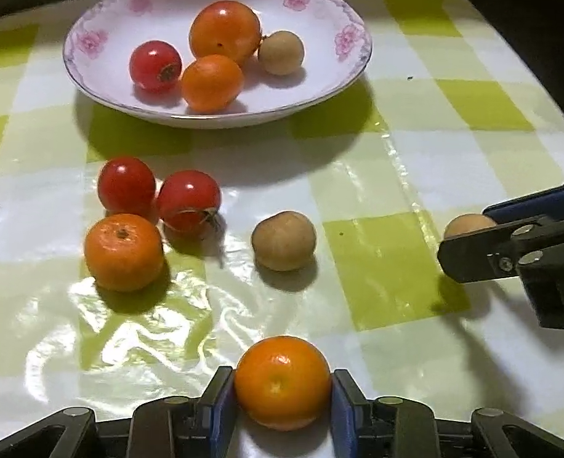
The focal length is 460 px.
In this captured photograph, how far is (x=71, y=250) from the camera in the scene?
195 millimetres

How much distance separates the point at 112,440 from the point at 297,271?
0.122 meters

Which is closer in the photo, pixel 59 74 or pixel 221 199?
pixel 221 199

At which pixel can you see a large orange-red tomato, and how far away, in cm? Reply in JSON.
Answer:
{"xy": [224, 31], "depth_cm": 24.6}

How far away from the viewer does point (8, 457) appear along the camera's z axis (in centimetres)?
6.8

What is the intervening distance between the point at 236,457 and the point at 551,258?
0.405ft

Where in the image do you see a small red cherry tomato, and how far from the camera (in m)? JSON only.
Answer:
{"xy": [155, 66], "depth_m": 0.237}

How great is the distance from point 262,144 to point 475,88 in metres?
0.169

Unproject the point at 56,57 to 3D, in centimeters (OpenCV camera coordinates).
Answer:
(-15.9, -12.5, 28.4)

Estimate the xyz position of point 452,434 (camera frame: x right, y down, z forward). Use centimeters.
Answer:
(3.9, 4.6, 9.1)

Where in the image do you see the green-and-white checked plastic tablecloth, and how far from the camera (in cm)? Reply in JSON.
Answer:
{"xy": [410, 204], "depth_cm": 23.0}

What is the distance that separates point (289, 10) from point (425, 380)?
0.865 ft

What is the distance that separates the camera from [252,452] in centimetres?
15.2

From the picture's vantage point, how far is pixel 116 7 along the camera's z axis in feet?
0.918

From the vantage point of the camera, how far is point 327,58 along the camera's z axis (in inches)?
10.98

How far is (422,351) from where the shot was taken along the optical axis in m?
0.181

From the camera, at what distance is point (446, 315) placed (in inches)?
7.57

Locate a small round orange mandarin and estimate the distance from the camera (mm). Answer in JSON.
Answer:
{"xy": [282, 382], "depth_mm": 132}

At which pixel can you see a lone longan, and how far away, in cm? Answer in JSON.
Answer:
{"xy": [282, 241], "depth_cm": 18.6}

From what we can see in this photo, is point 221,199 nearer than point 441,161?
Yes

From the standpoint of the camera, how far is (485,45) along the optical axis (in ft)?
1.116

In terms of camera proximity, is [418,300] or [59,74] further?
[59,74]
